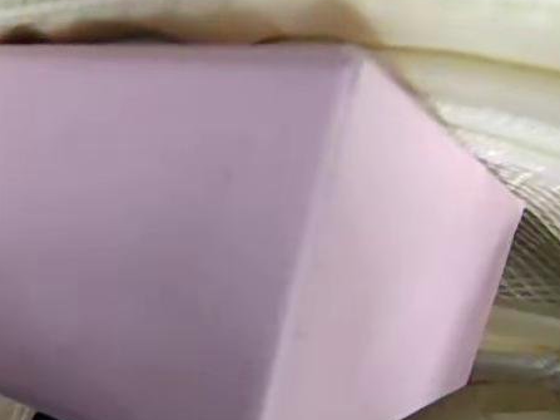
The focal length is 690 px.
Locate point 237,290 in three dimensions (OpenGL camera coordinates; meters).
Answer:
(-0.003, -0.007, -0.057)

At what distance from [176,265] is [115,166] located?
1.1cm

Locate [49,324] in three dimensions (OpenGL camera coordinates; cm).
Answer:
(-2.2, -1.1, -6.3)

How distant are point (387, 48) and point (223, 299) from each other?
0.083 ft

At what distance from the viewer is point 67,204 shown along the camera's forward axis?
6.3cm

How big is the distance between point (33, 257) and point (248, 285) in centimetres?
2.2

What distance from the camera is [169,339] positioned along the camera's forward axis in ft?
0.192

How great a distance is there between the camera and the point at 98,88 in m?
0.062

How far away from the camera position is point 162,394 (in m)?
0.059

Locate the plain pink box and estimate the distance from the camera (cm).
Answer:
[118,245], 6.0 cm

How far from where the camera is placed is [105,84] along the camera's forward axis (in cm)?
6.2

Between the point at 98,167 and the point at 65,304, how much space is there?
1.3cm

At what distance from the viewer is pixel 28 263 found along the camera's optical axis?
64 mm

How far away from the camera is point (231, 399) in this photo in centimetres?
5.7

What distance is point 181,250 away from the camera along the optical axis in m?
0.059
